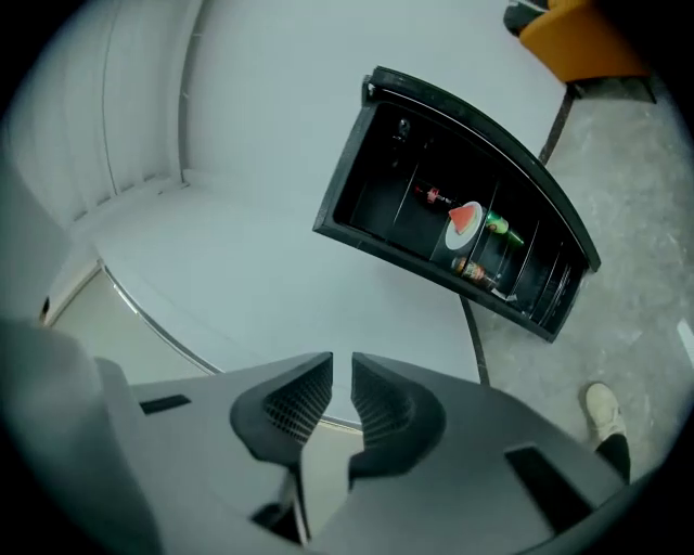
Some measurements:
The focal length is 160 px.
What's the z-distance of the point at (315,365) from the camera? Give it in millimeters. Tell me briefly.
Somewhere near 80 millimeters.
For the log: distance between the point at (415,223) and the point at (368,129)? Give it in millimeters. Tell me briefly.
approx 387 millimeters
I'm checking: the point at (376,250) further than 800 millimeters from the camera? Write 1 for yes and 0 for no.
0
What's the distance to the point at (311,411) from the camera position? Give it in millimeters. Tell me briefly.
77 millimeters from the camera.
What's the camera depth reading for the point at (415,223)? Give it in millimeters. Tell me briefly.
The point at (415,223) sits about 566 millimeters away.
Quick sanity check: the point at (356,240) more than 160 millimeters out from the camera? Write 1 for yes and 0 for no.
1
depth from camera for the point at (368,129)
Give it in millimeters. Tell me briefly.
It's roughly 258 millimeters from the lens.
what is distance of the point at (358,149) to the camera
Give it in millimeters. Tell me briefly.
272 millimeters from the camera.
